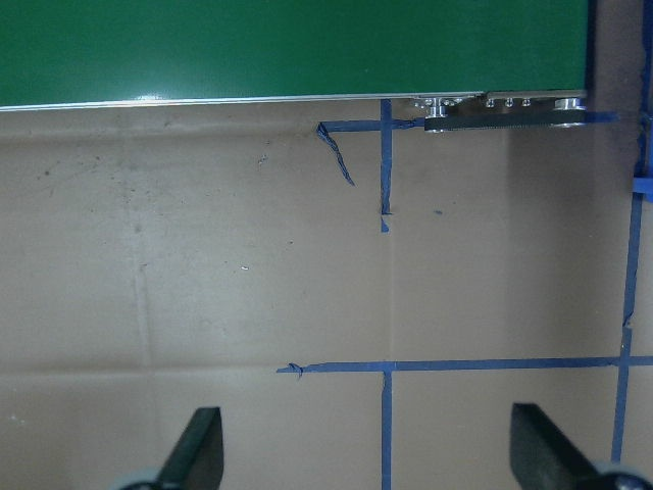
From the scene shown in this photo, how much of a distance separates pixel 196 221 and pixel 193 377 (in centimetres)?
16.3

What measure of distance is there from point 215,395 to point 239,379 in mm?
31

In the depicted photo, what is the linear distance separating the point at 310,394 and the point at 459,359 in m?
0.156

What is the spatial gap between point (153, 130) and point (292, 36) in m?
0.169

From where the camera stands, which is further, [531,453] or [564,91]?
[564,91]

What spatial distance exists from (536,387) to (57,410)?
0.500 meters

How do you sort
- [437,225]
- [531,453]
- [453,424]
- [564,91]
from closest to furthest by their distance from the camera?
[531,453] → [564,91] → [437,225] → [453,424]

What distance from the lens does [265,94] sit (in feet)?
1.230

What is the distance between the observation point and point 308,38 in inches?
14.52

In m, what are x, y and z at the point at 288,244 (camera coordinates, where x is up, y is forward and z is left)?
(0.001, 0.467, 0.040)

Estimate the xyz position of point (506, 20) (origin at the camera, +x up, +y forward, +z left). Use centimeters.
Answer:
(17.2, 36.3, -13.7)

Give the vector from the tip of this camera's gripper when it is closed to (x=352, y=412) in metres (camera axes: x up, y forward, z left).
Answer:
(-0.117, 0.333, -0.013)

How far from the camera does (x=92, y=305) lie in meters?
0.481

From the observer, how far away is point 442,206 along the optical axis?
18.00 inches

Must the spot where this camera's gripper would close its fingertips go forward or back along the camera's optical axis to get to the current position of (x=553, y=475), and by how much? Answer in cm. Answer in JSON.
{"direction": "back", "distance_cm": 4.3}

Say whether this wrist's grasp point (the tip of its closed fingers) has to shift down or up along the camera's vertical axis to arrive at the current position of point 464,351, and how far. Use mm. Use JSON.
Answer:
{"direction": "down", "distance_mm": 50}

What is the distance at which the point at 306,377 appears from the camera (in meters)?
0.488

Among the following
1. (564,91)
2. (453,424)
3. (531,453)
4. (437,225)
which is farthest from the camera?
(453,424)

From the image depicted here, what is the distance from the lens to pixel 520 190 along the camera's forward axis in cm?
45.3

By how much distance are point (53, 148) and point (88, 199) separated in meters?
0.058

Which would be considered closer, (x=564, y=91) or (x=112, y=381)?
(x=564, y=91)

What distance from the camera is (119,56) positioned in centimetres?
37.4

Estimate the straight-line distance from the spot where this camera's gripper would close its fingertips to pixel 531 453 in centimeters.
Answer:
5.3

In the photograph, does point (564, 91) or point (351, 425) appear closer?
point (564, 91)

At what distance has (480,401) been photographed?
48.8cm

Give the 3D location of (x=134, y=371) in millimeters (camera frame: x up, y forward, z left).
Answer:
(-131, 492, 202)

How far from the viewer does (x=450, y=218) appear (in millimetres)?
459
